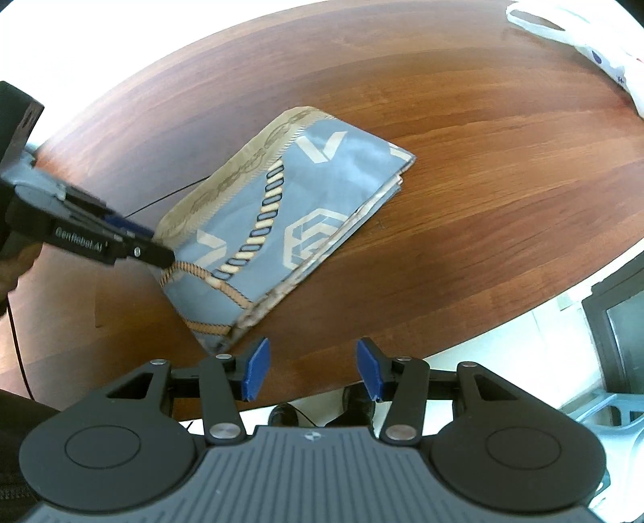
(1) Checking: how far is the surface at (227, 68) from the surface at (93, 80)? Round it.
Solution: The estimated distance from the surface at (93, 80) to the surface at (227, 68) is 0.43 meters.
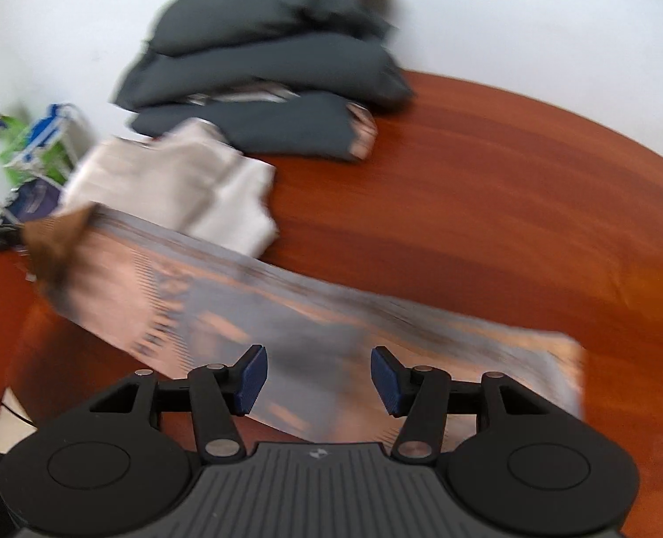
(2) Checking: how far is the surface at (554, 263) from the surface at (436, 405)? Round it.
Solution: The estimated distance from the surface at (436, 405) to the surface at (554, 263) is 0.27 meters.
